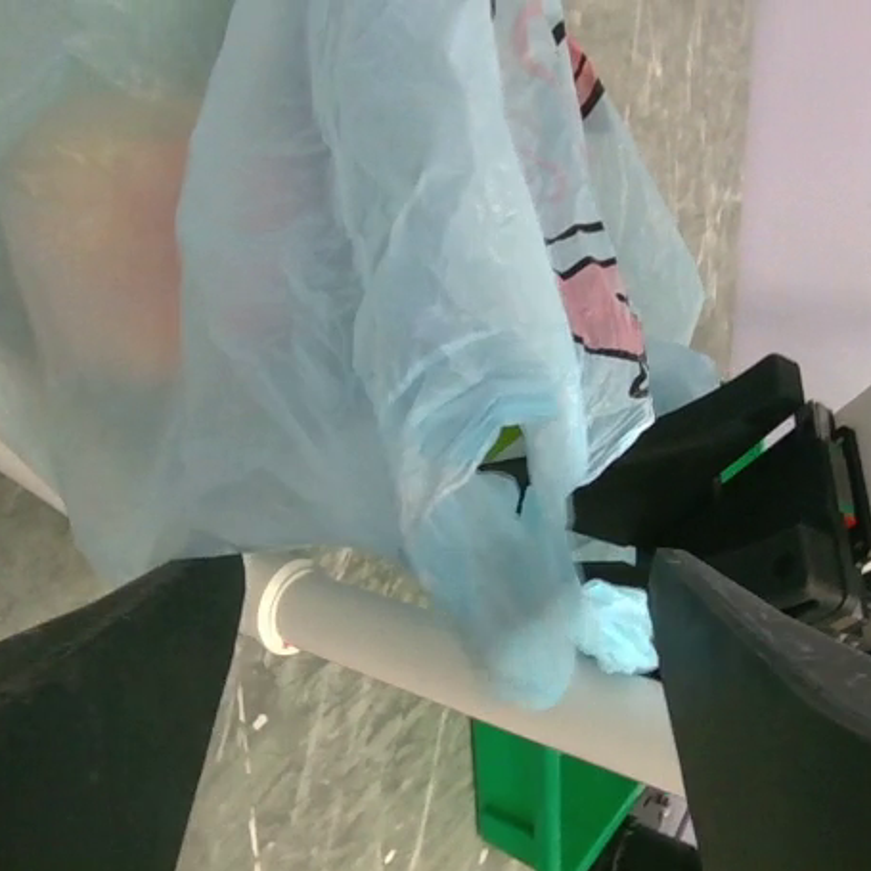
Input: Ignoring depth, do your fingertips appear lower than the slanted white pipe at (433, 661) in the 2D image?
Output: No.
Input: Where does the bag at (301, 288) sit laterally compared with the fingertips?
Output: The side-to-side move that centers the gripper on the bag at (301, 288) is 2.7cm to the left.
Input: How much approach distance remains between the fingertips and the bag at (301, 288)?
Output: In the pointing direction, the distance still to close between the jaws and the bag at (301, 288) is 4.0cm.
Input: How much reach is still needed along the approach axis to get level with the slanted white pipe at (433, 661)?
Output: In the gripper's forward direction, the gap from the tips to the slanted white pipe at (433, 661) measures 2.7cm.
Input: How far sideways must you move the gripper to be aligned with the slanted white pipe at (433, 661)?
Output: The left-right offset of the slanted white pipe at (433, 661) with respect to the end effector is 0.7cm to the left.
